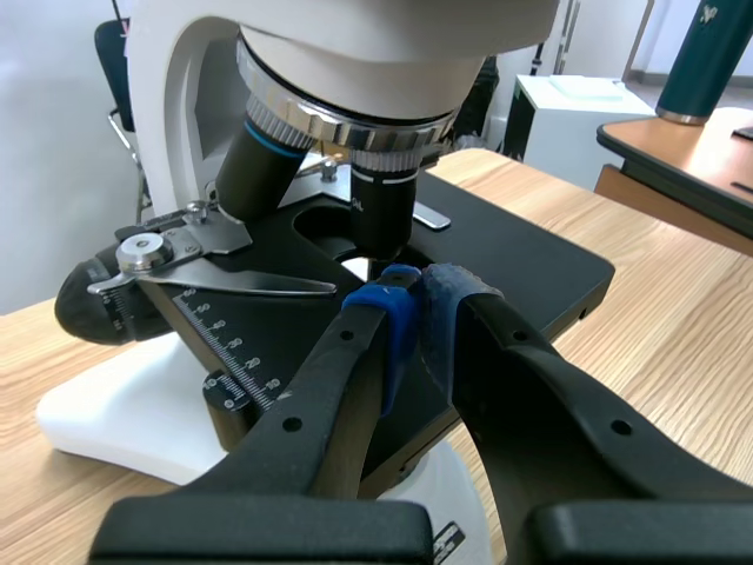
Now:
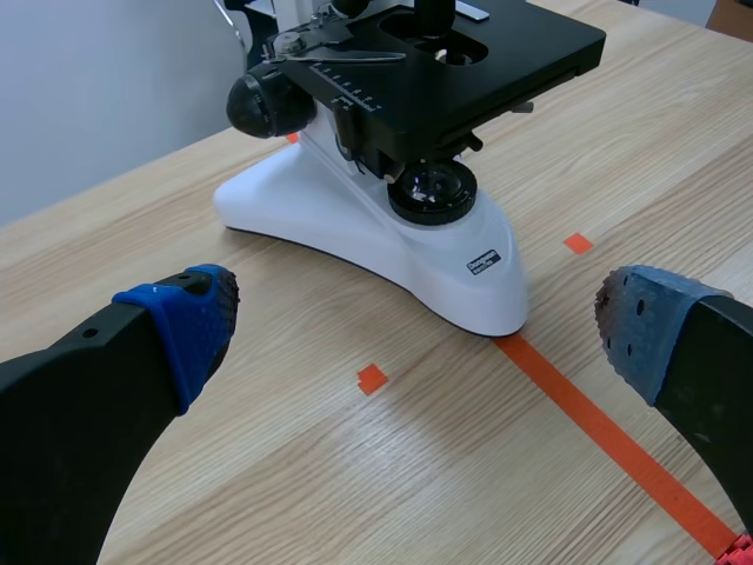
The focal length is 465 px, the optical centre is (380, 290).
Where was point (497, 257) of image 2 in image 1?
[459, 535]
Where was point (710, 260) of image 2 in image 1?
hidden
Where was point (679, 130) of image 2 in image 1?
[618, 308]
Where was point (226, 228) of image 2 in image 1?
[54, 451]
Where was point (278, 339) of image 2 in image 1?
out of view
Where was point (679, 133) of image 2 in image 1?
[619, 312]
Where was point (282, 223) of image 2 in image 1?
[140, 457]
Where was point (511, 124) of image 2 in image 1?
hidden
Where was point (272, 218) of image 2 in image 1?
[124, 449]
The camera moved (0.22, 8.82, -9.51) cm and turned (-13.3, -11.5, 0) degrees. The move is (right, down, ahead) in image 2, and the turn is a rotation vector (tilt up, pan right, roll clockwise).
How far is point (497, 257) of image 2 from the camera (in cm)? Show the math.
Same point in image 1: (459, 535)
Lens distortion: small
Corrected for the turn = (459, 535) rotated by (13.3, 11.5, 0) degrees = (548, 419)
Parallax in y = 419 - 257 = 162 px
Pixels from centre = 419 - 290 = 129 px
Depth = (focal length * move down - pixels from centre * move ahead) / parallax = (465 * 8.82 - 129 * (-9.51)) / 162 = (4101.3 - (-1226.79)) / 162 = 5328.09 / 162 = 32.9 cm
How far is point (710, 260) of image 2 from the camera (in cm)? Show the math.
Same point in image 1: hidden, so can't triangulate
Estimated depth ~ 37.4 cm
